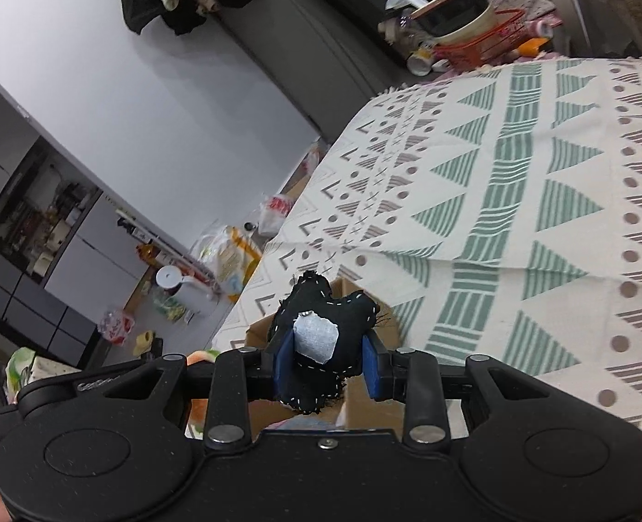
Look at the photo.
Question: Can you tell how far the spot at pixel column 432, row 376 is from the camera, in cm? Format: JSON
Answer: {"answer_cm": 8.2}

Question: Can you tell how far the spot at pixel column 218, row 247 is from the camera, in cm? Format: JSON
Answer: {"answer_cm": 127.0}

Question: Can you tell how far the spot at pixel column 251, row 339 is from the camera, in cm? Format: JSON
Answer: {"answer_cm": 38.2}

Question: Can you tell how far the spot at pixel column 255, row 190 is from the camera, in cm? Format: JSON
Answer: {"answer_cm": 152.9}

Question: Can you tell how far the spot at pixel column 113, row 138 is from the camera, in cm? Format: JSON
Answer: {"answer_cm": 110.3}

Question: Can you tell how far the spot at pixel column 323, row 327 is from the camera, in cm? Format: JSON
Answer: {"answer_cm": 13.1}

